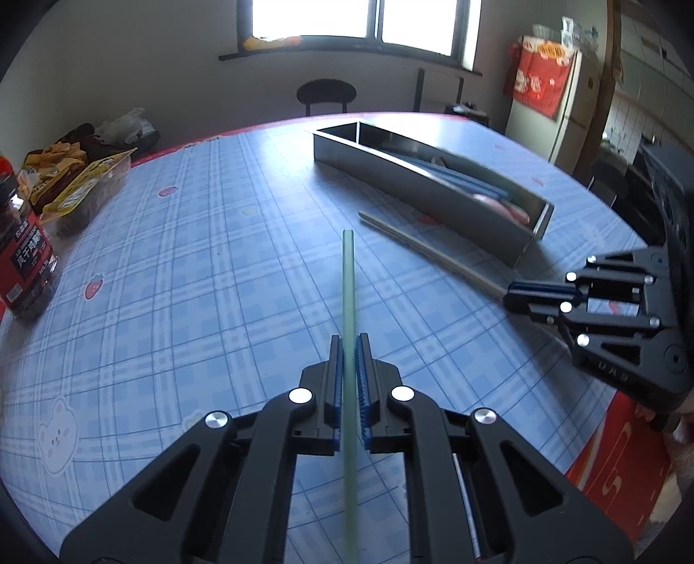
Operator: Let me know whether the surface at (371,292) is farther from the camera than 0.38 m. Return JSON.
Robot: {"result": false}
Operator: I'm trying to figure out if the surface at (573,319) or the surface at (217,229) is closer to the camera. Which? Return JSON.
Robot: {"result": "surface at (573,319)"}
Operator: Is the surface at (557,414) or is the surface at (501,436) the farther one from the camera? Return JSON.
Robot: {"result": "surface at (557,414)"}
Operator: distance camera the surface at (335,325)
Give it in metres. Return JSON.
Robot: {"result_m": 0.157}
Operator: the depth at the surface at (277,368), in metres? Return JSON.
Robot: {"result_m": 0.135}
Operator: distance from the surface at (371,292) to the surface at (573,319), in metres? Return JSON.
Robot: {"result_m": 0.130}
